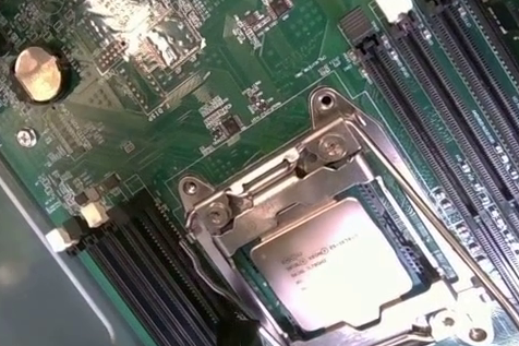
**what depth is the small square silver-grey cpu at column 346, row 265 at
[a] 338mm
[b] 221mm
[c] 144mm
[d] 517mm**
c

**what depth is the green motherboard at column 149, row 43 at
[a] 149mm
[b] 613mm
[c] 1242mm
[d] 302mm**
a

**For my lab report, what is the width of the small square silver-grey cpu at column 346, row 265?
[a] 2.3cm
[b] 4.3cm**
b

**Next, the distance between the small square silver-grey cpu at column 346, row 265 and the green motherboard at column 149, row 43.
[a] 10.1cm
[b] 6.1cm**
a

